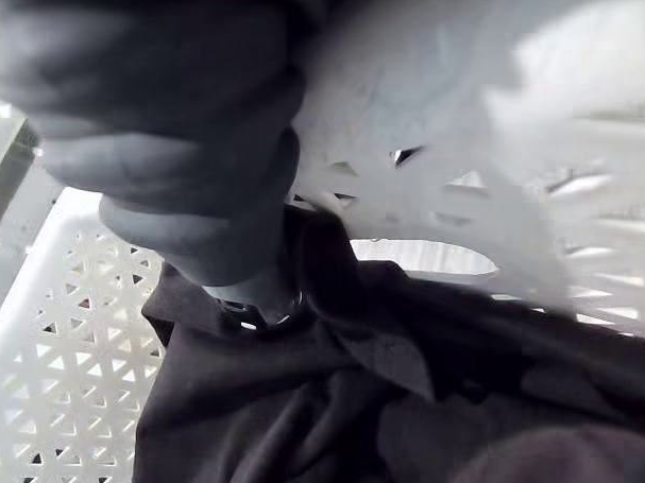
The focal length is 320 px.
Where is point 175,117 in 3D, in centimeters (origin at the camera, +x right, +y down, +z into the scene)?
(-2.0, -1.7, 4.4)

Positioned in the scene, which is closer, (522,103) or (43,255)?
(522,103)

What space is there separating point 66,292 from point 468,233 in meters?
0.16

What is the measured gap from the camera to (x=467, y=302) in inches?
3.33

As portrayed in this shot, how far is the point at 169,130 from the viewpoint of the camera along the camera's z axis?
4.5 cm

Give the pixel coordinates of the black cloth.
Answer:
(328, 406)

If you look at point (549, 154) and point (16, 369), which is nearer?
point (549, 154)

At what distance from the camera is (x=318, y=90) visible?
2.19 inches

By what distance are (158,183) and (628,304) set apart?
9.6 centimetres

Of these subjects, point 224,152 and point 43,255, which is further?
point 43,255

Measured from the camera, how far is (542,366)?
0.08m

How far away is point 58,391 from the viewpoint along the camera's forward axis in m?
0.14

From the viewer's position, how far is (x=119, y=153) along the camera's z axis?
47 millimetres

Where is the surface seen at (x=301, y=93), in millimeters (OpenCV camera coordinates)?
(-4, -24, 54)

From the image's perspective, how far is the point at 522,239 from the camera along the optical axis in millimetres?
65

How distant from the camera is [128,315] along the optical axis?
16.0 cm

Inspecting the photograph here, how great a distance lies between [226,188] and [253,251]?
1.9 cm

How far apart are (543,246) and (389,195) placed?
32mm
